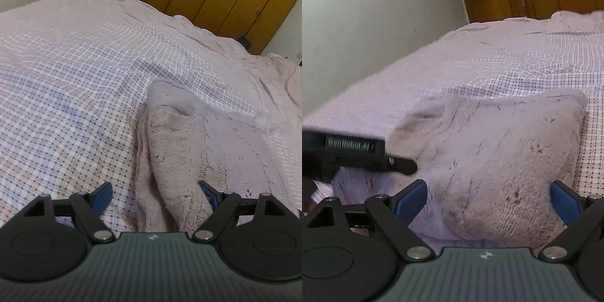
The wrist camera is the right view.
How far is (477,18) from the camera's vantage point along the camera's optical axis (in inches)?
110.29

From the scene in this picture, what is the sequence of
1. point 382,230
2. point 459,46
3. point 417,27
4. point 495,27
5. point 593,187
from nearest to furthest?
point 382,230, point 593,187, point 459,46, point 495,27, point 417,27

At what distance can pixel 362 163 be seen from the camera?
0.623 ft

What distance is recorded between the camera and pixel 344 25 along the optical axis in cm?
153.8

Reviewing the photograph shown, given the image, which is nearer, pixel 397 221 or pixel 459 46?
pixel 397 221

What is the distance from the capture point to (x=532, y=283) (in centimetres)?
4.5

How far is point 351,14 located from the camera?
5.116 ft

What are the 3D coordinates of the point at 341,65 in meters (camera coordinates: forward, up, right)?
(1.617, 0.662, -0.946)

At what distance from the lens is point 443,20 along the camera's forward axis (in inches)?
98.49

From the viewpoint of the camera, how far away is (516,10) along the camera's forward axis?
7.922ft

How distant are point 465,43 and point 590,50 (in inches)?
24.22

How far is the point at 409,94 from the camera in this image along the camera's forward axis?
1.925ft

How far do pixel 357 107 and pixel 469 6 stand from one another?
113.37 inches

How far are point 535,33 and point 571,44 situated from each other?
287 millimetres

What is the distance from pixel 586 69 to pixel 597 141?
0.262 meters

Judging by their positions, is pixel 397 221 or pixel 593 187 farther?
pixel 593 187

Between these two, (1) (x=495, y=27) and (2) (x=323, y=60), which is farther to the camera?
(2) (x=323, y=60)

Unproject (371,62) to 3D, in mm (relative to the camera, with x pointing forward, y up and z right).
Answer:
(1845, 770, -761)

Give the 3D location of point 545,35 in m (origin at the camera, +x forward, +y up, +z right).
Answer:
(0.782, 0.471, 0.365)

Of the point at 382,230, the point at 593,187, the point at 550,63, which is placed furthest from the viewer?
the point at 550,63

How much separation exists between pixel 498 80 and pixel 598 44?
0.385 m

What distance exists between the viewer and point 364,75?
1.816 m

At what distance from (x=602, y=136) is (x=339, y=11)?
202.3 cm
